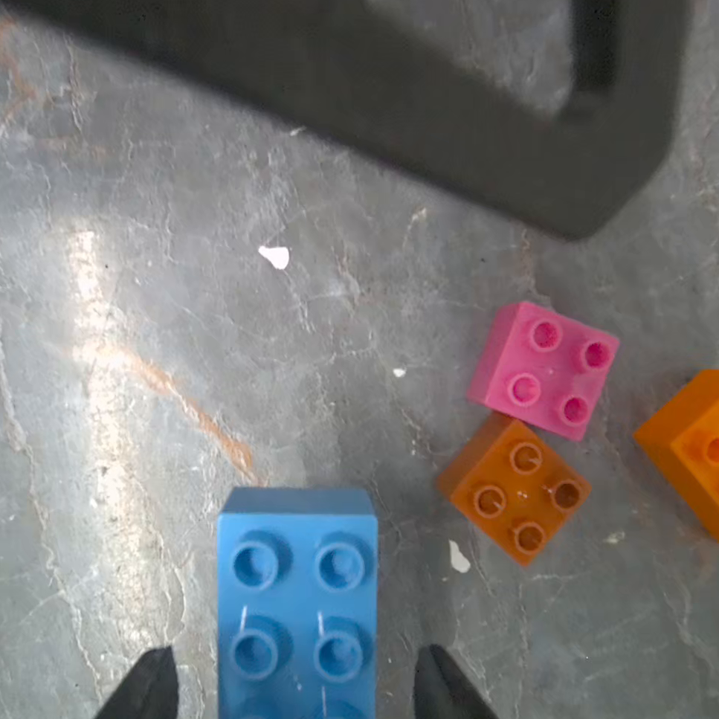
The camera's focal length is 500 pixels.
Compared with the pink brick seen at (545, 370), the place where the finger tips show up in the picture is lower.
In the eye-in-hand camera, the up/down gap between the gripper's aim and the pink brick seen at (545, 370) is 25 mm up.
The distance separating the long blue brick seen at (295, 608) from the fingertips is 14 mm.
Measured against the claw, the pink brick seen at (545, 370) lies right.
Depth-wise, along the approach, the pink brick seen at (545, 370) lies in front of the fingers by 75 mm.
